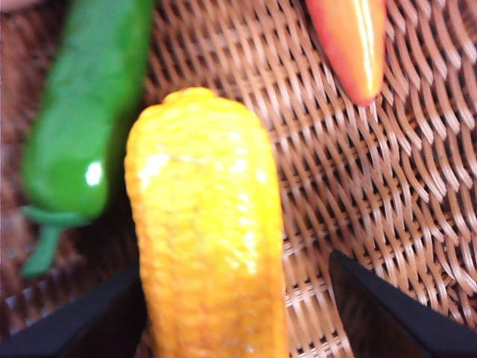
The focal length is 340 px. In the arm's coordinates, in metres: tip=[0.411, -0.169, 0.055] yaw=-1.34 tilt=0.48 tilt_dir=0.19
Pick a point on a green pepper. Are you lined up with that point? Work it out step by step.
Green pepper: at (83, 127)
Going straight down, the gripper lands at: (246, 260)
Error right in the picture ~ -0.052 m
Error up in the picture ~ 0.044 m
Picture right, in the arm's axes = (cos(yaw), sin(yaw)) = (cos(-1.34), sin(-1.34)) = (0.229, -0.973)
Picture up, in the arm's axes = (-sin(yaw), cos(yaw)) = (0.973, 0.229)
Move = error right * picture right + error up * picture up = -0.052 * (0.229, -0.973) + 0.044 * (0.973, 0.229) = (0.031, 0.061) m
Goal = tip + move = (0.411, -0.169) + (0.031, 0.061) = (0.442, -0.108) m
Length of the move = sqrt(0.031**2 + 0.061**2) = 0.068 m
Lined up (within 0.02 m)? 0.068 >= 0.02, so no
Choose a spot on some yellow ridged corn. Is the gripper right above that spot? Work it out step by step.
Yellow ridged corn: at (205, 239)
Going straight down, the gripper lands at: (246, 260)
Error right in the picture ~ -0.012 m
Error up in the picture ~ 0.009 m
Picture right, in the arm's axes = (cos(yaw), sin(yaw)) = (cos(-1.34), sin(-1.34)) = (0.229, -0.973)
Picture up, in the arm's axes = (-sin(yaw), cos(yaw)) = (0.973, 0.229)
Move = error right * picture right + error up * picture up = -0.012 * (0.229, -0.973) + 0.009 * (0.973, 0.229) = (0.006, 0.014) m
Goal = tip + move = (0.411, -0.169) + (0.006, 0.014) = (0.417, -0.155) m
Length of the move = sqrt(0.006**2 + 0.014**2) = 0.015 m
Lined up (within 0.02 m)? 0.015 < 0.02, so yes
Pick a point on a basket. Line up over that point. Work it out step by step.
Basket: at (358, 165)
Going straight down, the gripper lands at: (246, 260)
Error right in the picture ~ 0.048 m
Error up in the picture ~ 0.038 m
Picture right, in the arm's axes = (cos(yaw), sin(yaw)) = (cos(-1.34), sin(-1.34)) = (0.229, -0.973)
Picture up, in the arm's axes = (-sin(yaw), cos(yaw)) = (0.973, 0.229)
Move = error right * picture right + error up * picture up = 0.048 * (0.229, -0.973) + 0.038 * (0.973, 0.229) = (0.048, -0.038) m
Goal = tip + move = (0.411, -0.169) + (0.048, -0.038) = (0.459, -0.207) m
Length of the move = sqrt(0.048**2 + (-0.038)**2) = 0.061 m
Lined up to begin with (within 0.02 m)? 0.061 >= 0.02, so no
